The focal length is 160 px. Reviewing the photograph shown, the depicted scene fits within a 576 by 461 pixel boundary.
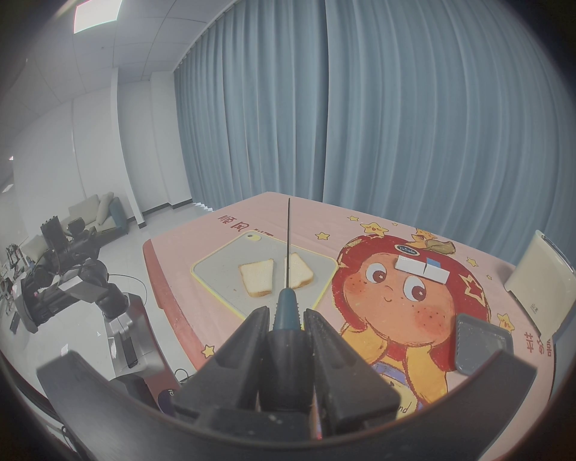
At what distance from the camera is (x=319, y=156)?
3.311 feet

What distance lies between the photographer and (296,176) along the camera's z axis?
119.7 centimetres

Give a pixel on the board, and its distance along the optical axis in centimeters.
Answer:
(219,273), 28.4 centimeters

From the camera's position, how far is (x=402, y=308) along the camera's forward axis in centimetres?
20.2

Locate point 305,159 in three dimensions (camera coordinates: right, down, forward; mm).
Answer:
(126, -529, 1094)

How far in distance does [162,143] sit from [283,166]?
2736 mm

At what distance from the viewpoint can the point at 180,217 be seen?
245.9cm

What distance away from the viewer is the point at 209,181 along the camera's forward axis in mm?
2211

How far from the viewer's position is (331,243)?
14.54 inches

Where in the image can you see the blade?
(288, 241)

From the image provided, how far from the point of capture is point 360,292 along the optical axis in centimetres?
24.1

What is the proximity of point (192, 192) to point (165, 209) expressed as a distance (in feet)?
2.613

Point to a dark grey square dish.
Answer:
(477, 342)

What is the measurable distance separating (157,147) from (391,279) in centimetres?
365.2

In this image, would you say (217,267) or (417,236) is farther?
(417,236)

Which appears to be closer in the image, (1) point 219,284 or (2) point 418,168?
(1) point 219,284

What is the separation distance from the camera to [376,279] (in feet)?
0.862

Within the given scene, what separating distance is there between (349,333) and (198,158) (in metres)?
2.840

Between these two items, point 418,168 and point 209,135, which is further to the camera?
point 209,135

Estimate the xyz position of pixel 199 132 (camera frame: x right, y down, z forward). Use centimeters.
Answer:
(-131.3, -145.1, 186.7)
